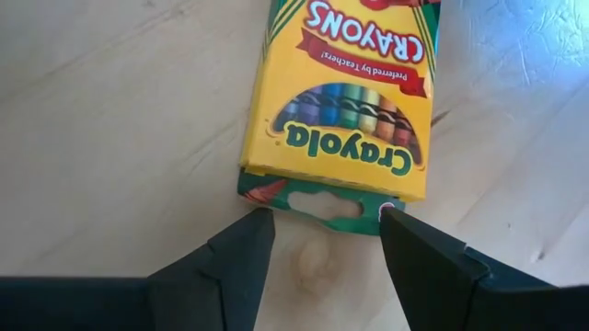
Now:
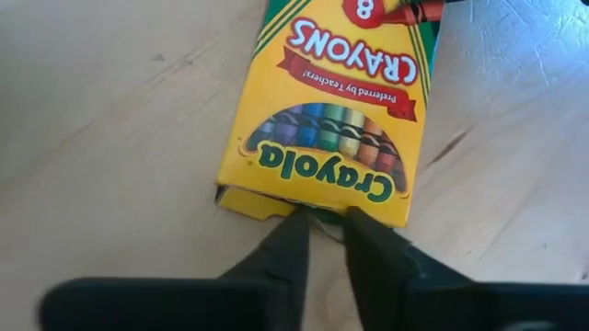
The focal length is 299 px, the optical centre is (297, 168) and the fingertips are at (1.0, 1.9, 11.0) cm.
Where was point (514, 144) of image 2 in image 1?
[493, 127]
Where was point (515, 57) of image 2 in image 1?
[499, 46]
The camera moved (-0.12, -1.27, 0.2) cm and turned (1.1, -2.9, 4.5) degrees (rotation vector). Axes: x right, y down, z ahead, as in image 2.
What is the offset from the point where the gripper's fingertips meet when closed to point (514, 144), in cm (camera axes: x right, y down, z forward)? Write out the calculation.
Match in image 1: (493, 127)
Lens distortion: small
Without the rotation = (493, 127) rotated by (-1.1, 2.9, -4.5) degrees = (511, 115)
Parallax in y = 115 - 144 = -29 px
Pixels from centre = 115 - 168 = -53 px
Depth = (focal length × move down - pixels from centre × move ahead) / parallax = (299 × (-1.27) - (-53) × 0.2) / (-29) = (-379.73 - (-10.6)) / (-29) = -369.13 / (-29) = 12.7 cm
Right of the camera ≈ 9.4 cm
Down from the camera ≈ -1.0 cm
From the fingertips = (right, down, depth) - fingertips = (9.4, -1.0, 12.7) - (1.0, 1.9, 11.0) = (8.4, -2.9, 1.7) cm
Between the fingers? no
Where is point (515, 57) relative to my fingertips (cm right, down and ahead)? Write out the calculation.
Match in image 1: (499, 46)
Lens distortion: small
Without the rotation = (499, 46) rotated by (-1.1, 2.9, -4.5) degrees = (510, 32)
Parallax in y = 32 - 57 = -25 px
Pixels from centre = 32 - 168 = -136 px
Depth = (focal length × move down - pixels from centre × move ahead) / parallax = (299 × (-1.27) - (-136) × 0.2) / (-25) = (-379.73 - (-27.2)) / (-25) = -352.53 / (-25) = 14.1 cm
Right of the camera ≈ 10.5 cm
Down from the camera ≈ -5.3 cm
From the fingertips = (right, down, depth) - fingertips = (10.5, -5.3, 14.1) - (1.0, 1.9, 11.0) = (9.5, -7.2, 3.1) cm
Between the fingers? no
